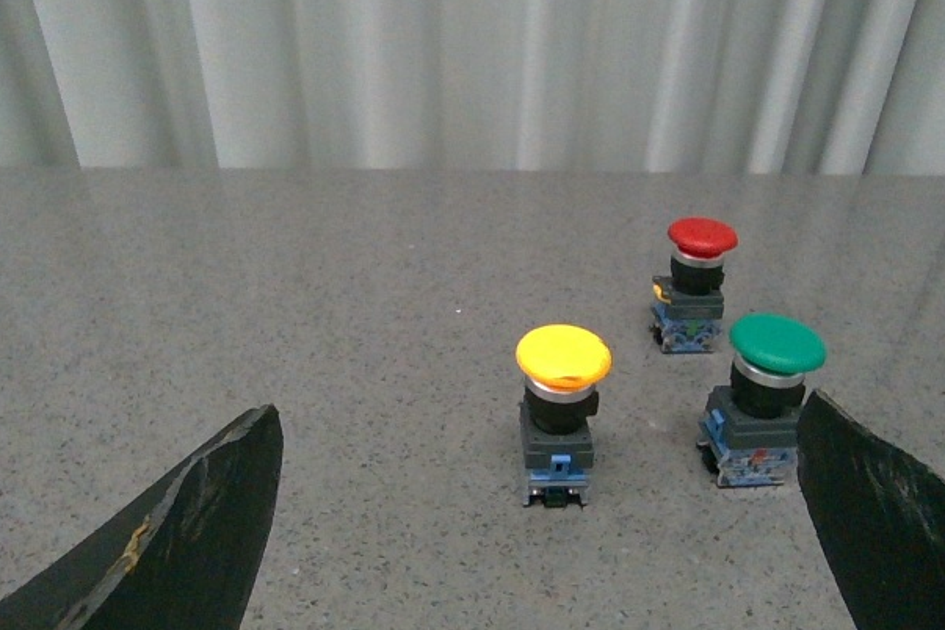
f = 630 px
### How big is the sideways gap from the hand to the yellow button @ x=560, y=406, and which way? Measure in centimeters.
2.6 cm right.

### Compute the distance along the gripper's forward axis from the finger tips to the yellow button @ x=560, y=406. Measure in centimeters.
11.7 cm.

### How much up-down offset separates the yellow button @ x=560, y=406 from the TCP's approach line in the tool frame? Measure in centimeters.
10.2 cm down.

